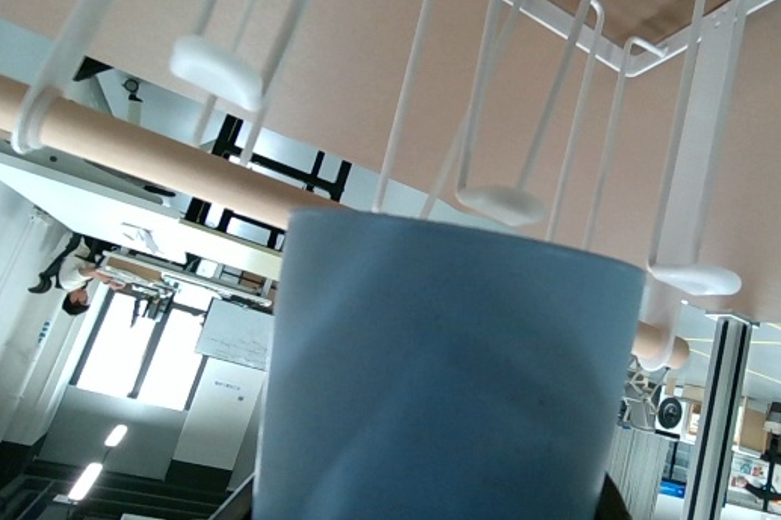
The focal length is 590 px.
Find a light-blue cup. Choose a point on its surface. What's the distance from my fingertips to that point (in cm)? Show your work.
Where the fingertips would meet: pixel (434, 474), depth ≈ 16.4 cm
Light-blue cup: pixel (452, 359), depth ≈ 9.2 cm
Forward = object depth - fingertip depth = 9.2 - 16.4 = -7.2 cm
Right of the fingertips ≈ 0.7 cm
Down from the fingertips ≈ -4.6 cm
Distance = √(forward² + right² + down²) = √((-7.2)² + 0.7² + (-4.6)²) = 8.6 cm
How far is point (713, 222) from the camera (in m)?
0.549
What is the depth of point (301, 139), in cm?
62.2
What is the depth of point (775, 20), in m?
0.277
